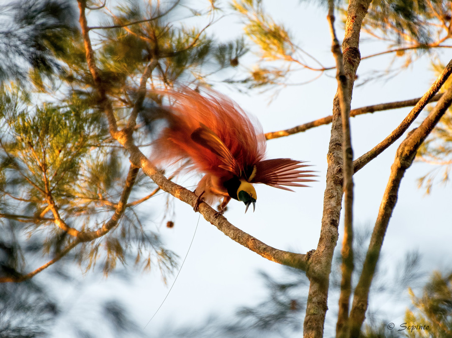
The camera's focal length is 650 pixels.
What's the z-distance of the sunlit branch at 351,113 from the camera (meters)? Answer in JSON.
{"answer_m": 1.74}

